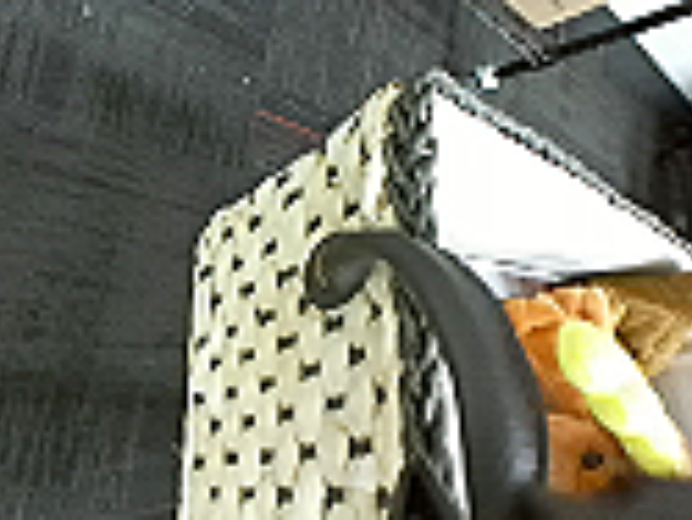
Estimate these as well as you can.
> What's the depth to pixel [8, 450], in cm?
54.7 cm.
> What's the depth to pixel [545, 124], in cm?
129.7 cm.
> What's the depth to pixel [2, 262], in cm?
55.1 cm.
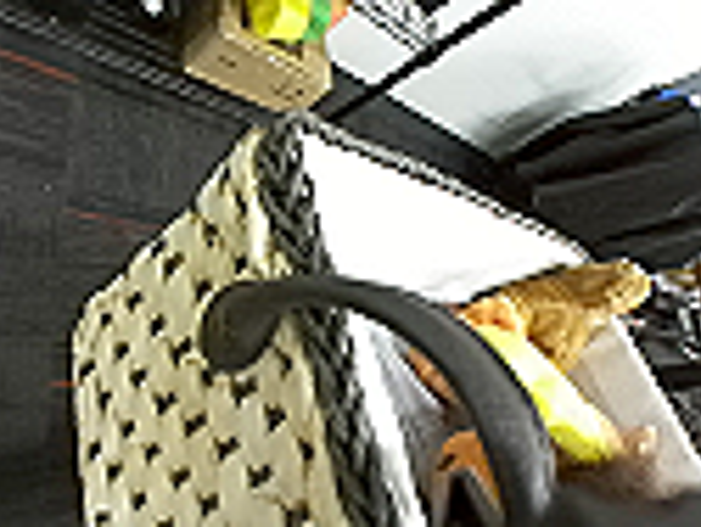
> What's the depth to pixel [653, 70], in cm?
170.2 cm.
> What's the depth to pixel [98, 170], in cm?
107.5 cm.
> What's the depth to pixel [569, 103], in cm?
186.3 cm.
